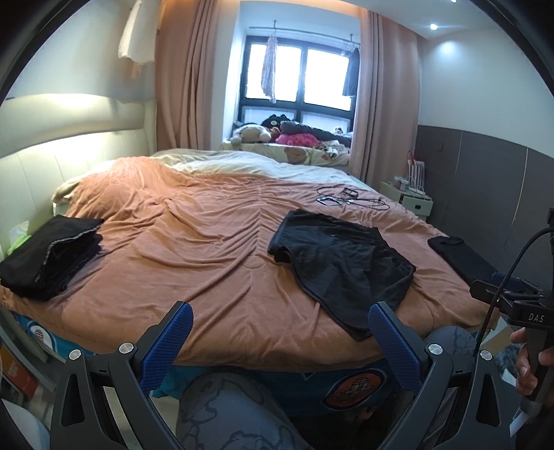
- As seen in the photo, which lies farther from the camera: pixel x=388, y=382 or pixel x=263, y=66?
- pixel x=263, y=66
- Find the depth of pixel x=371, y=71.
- ~1.34 m
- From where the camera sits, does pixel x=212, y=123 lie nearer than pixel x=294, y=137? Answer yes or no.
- yes
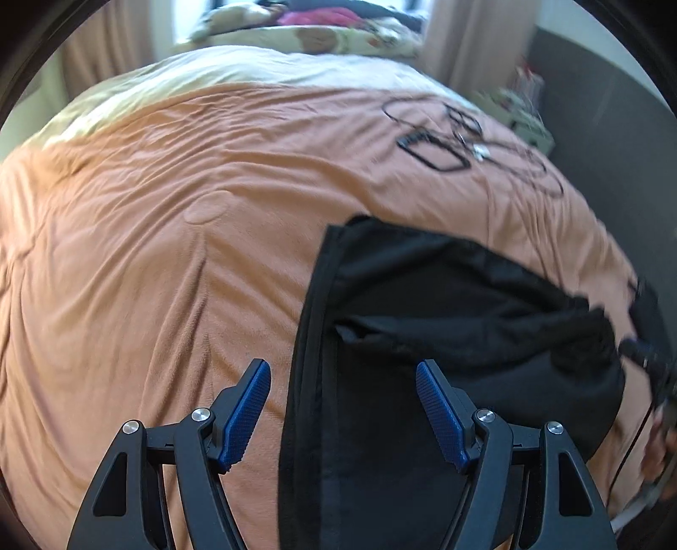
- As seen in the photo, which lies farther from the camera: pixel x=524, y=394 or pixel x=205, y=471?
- pixel x=524, y=394
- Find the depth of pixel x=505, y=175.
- ~0.33 m
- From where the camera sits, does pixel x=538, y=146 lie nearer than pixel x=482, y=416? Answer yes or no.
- no
